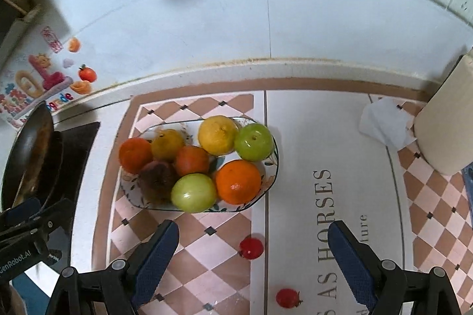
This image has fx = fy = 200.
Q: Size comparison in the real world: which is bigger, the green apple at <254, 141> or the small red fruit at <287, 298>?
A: the green apple
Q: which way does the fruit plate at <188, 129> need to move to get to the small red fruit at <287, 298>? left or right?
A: right
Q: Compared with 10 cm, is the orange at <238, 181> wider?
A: no
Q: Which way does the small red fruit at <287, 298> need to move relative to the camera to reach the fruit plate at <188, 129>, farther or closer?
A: farther
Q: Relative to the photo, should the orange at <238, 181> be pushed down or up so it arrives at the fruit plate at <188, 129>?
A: up
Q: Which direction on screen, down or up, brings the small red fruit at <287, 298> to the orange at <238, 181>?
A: up
